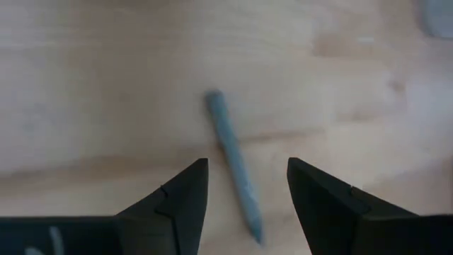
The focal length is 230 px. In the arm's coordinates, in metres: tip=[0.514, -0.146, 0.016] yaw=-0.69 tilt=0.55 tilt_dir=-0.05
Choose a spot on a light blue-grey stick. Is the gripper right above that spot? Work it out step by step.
Light blue-grey stick: pixel (214, 96)
Spot straight below the gripper: (232, 163)
Offset right in the picture ≈ -0.009 m
Offset up in the picture ≈ 0.036 m
Picture right, in the arm's axes = (cos(yaw), sin(yaw)) = (cos(-0.69), sin(-0.69)) = (0.771, -0.637)
Picture up, in the arm's axes = (-sin(yaw), cos(yaw)) = (0.637, 0.771)
Move = offset right × picture right + offset up × picture up = -0.009 × (0.771, -0.637) + 0.036 × (0.637, 0.771) = (0.016, 0.033) m
New position = tip + move = (0.514, -0.146) + (0.016, 0.033) = (0.530, -0.113) m
Length of the move = √(0.016² + 0.033²) = 0.037 m
Lined up (within 0.02 m)? 0.037 ≥ 0.02, so no
